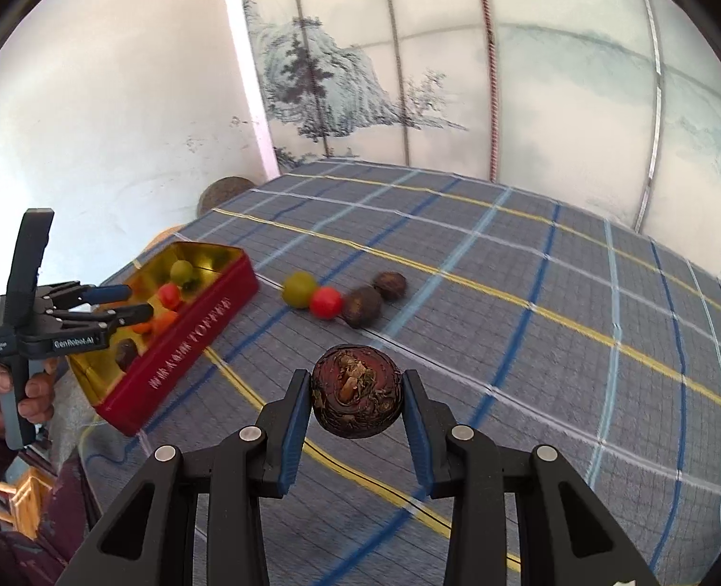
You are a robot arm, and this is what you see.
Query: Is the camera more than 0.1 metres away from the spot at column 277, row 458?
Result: No.
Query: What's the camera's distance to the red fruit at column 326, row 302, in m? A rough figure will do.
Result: Around 0.26 metres.
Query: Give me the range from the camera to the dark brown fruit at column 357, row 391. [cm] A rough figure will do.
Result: 10 centimetres.
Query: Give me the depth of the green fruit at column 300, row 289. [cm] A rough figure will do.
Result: Around 28 centimetres.
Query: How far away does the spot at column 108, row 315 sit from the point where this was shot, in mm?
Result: 179 millimetres.
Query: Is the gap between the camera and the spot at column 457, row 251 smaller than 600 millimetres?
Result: Yes.
